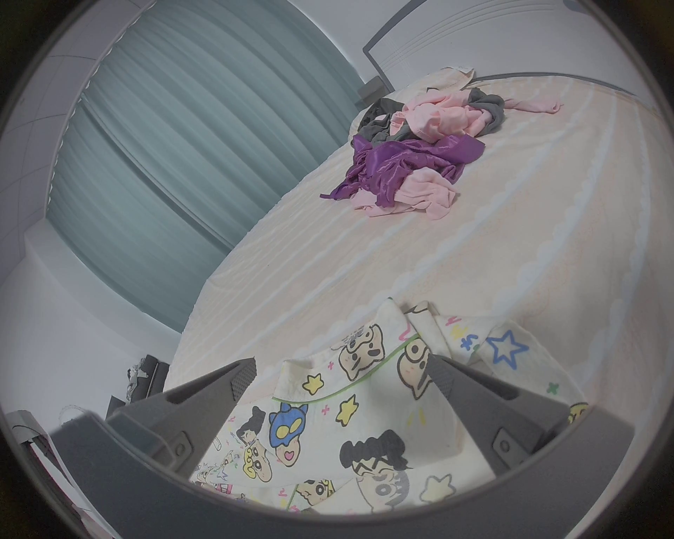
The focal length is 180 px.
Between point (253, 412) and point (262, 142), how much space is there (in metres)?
1.50

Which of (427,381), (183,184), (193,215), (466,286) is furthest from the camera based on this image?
(193,215)

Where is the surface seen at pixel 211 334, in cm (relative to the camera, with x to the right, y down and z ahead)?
(-36.7, 19.1, 45.1)

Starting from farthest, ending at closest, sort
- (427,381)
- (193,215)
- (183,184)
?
(193,215), (183,184), (427,381)

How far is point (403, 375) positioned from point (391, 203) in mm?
200

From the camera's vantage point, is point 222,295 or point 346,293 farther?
point 222,295

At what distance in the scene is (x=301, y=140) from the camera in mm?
1169

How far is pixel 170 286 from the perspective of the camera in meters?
1.44

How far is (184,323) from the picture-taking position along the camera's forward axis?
1.71 meters

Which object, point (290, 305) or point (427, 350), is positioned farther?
point (290, 305)

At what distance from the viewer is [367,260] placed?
226mm

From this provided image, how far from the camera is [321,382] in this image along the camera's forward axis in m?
0.15

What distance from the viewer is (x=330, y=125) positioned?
1.20 metres

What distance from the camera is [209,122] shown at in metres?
0.91

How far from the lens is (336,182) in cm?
52.6

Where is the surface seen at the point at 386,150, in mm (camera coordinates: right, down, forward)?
(80, -191, 256)

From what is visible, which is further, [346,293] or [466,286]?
[346,293]

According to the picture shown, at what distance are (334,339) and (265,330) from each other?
149 mm

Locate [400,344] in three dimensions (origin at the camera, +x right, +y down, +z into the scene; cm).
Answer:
(4.6, 5.4, 12.1)

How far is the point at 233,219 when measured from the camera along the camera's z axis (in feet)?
4.41

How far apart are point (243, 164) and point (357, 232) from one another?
52.99 inches

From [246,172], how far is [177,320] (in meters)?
1.85

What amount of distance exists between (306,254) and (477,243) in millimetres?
278
